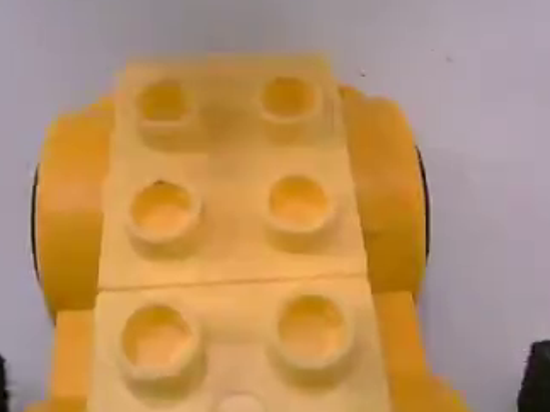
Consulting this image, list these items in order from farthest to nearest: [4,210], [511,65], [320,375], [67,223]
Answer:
[511,65] > [4,210] > [67,223] > [320,375]

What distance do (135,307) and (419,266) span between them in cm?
4.3

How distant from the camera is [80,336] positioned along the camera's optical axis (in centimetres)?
8.9

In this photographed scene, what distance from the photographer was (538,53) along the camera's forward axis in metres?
0.155

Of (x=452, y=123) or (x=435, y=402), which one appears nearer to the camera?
(x=435, y=402)

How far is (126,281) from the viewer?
3.06 inches

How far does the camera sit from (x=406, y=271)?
9.7 centimetres

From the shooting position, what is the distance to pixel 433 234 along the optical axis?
12.9cm

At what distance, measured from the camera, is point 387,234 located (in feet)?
0.311

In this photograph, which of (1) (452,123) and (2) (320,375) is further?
(1) (452,123)

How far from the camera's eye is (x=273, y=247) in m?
0.081

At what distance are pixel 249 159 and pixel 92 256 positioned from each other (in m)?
0.025

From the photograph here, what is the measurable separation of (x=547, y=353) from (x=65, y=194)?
68 millimetres

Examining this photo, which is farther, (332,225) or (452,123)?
(452,123)

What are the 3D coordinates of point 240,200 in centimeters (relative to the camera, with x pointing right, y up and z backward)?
(-0.4, 0.1, -8.4)

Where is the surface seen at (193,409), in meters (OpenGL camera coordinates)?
(-0.008, -0.021, -0.070)

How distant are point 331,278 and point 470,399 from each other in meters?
0.049

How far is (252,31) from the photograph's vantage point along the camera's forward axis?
15.7 cm

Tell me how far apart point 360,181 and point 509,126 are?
0.063 meters

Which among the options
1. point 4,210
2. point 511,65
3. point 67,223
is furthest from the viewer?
point 511,65

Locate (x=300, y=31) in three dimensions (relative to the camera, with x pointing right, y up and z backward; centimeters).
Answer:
(0.6, 4.2, -15.8)

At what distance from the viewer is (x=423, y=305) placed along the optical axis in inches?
4.78
